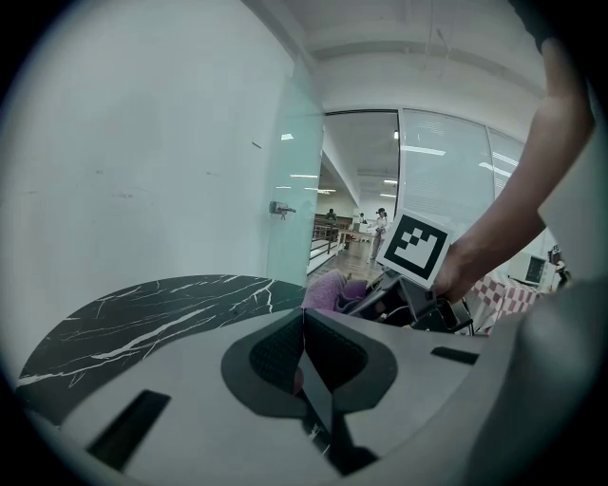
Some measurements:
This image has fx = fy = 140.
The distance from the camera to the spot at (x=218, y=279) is 468 millimeters.
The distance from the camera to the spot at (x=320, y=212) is 3907 millimeters.
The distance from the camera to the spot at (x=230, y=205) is 757 millimeters.
